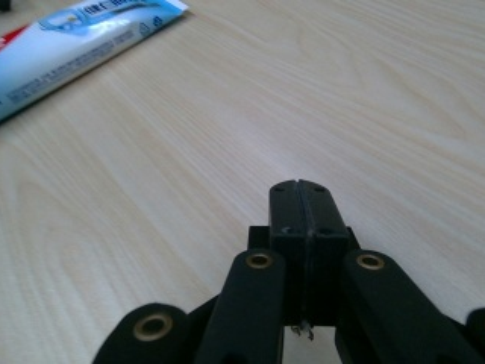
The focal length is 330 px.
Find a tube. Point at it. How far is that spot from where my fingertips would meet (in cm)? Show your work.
Where the fingertips would meet: pixel (289, 201), depth ~ 11.2 cm
Tube: pixel (49, 49), depth ~ 19.3 cm
Forward = object depth - fingertip depth = 19.3 - 11.2 = 8.1 cm
Right of the fingertips ~ -13.5 cm
Down from the fingertips ~ -8.5 cm
Straight-line distance = sqrt(forward**2 + right**2 + down**2) = sqrt(8.1**2 + (-13.5)**2 + (-8.5)**2) = 17.9 cm
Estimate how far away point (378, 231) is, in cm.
13.5
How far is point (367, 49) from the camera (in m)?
0.195
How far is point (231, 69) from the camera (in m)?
0.199
